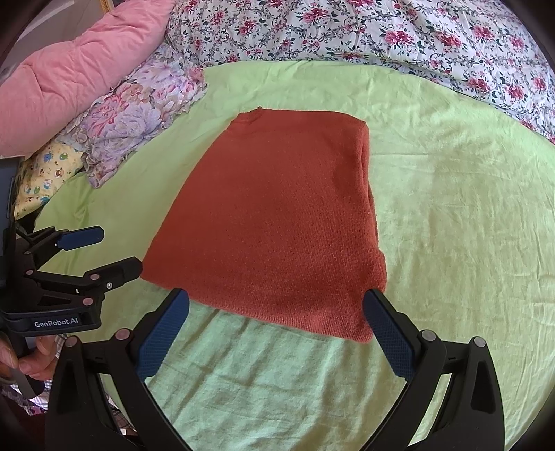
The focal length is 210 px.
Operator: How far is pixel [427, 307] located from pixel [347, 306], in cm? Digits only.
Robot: 9.3
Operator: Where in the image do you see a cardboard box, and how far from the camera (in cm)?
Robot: no cardboard box in view
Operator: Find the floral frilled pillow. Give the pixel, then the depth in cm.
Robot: [138, 117], 42.8 cm
